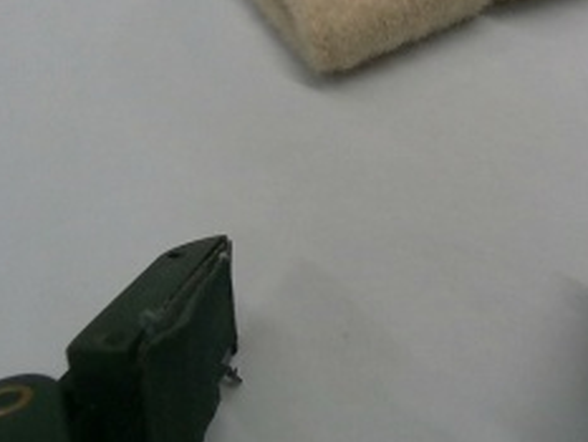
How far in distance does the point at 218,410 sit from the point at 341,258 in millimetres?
38

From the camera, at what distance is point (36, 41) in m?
0.161

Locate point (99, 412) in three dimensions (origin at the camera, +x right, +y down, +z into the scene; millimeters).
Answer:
(-22, 22, 65)

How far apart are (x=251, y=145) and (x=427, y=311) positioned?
57 mm

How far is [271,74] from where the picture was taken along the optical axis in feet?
0.470

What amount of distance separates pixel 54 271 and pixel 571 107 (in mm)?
123

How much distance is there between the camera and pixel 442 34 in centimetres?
14.3

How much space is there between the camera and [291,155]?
5.09 inches

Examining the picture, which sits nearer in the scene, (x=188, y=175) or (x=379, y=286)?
(x=379, y=286)

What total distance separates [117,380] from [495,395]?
66 millimetres

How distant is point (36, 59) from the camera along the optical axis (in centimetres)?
15.7

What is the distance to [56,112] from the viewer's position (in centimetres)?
14.6

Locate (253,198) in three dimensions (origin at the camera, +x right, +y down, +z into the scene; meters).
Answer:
(-0.008, -0.005, 0.125)

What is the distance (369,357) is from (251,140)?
0.195 ft

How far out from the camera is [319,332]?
0.106 m

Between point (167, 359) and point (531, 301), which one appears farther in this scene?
point (531, 301)

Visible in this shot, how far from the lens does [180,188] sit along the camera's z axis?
0.422 ft

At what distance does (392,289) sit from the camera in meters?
0.109

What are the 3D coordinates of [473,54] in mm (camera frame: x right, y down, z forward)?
(47, -44, 139)

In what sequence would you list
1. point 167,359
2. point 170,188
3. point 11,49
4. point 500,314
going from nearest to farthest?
1. point 167,359
2. point 500,314
3. point 170,188
4. point 11,49

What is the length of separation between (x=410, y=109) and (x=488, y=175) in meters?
0.026

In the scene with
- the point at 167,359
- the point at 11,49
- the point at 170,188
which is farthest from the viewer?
the point at 11,49

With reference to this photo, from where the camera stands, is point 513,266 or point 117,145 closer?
point 513,266
